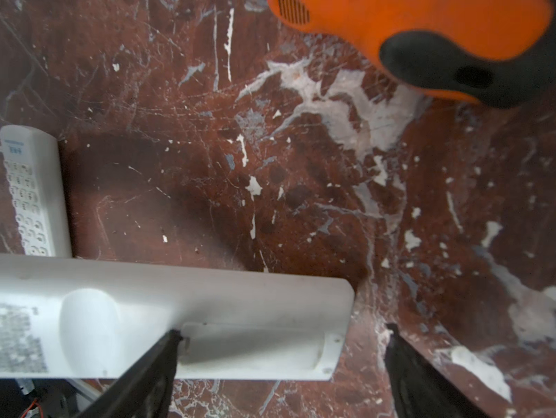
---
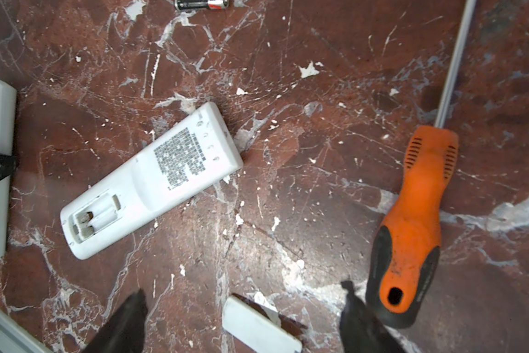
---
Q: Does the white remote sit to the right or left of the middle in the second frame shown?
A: left
